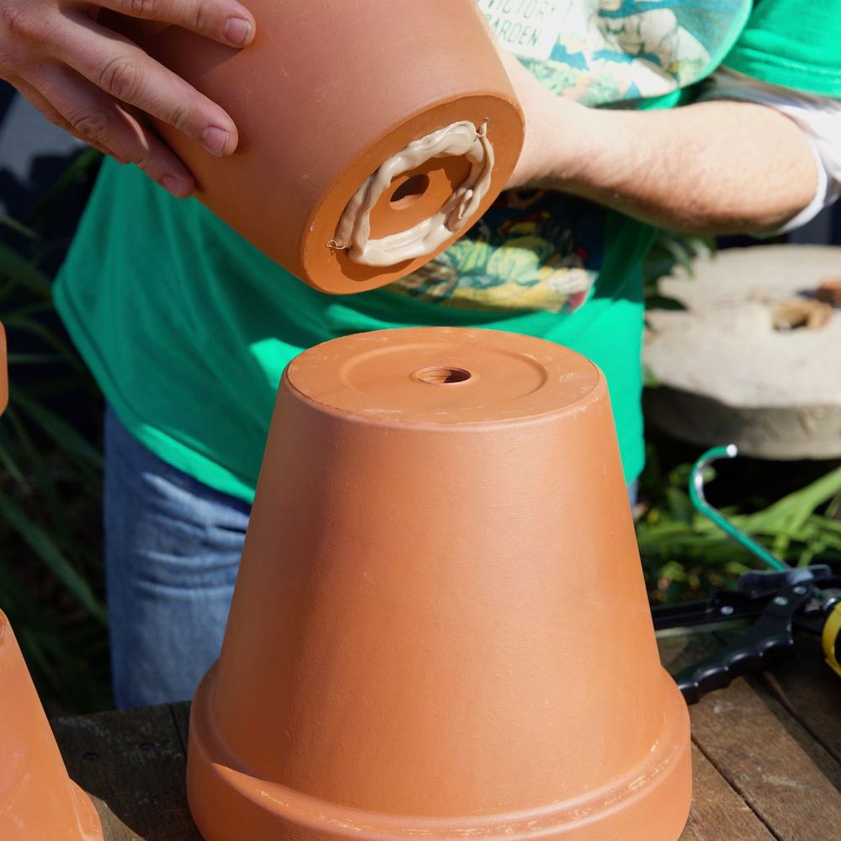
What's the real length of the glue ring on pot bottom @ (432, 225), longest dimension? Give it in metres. Approximately 0.080 m
